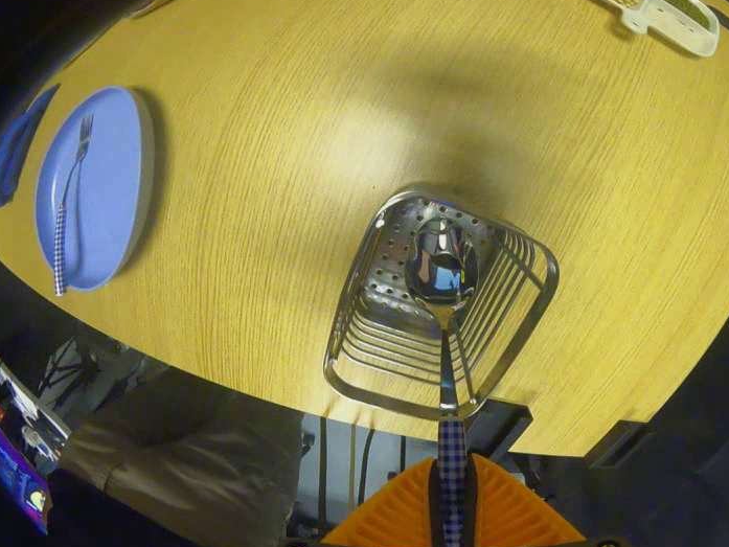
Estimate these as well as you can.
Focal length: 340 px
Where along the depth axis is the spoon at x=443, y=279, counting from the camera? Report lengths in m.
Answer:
0.17 m
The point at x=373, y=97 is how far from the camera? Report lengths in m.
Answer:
0.20 m
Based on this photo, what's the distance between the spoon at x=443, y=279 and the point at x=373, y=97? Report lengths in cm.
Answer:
14 cm
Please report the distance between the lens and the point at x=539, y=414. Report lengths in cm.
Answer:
27 cm
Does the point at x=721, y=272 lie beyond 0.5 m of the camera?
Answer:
No
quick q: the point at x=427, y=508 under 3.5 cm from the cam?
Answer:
No
